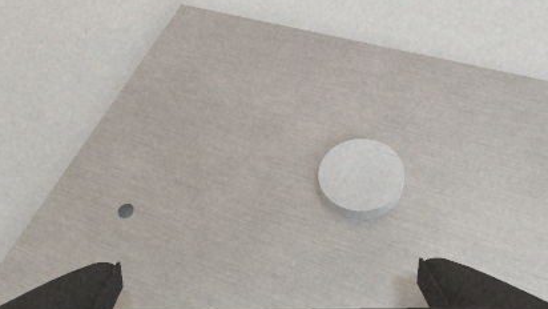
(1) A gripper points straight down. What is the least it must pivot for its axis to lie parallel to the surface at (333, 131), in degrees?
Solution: approx. 90°
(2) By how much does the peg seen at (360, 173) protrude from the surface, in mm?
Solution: approx. 6 mm
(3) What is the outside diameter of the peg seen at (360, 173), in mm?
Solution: approx. 30 mm
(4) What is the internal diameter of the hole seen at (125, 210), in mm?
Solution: approx. 6 mm
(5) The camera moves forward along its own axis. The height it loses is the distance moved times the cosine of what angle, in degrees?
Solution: approx. 35°
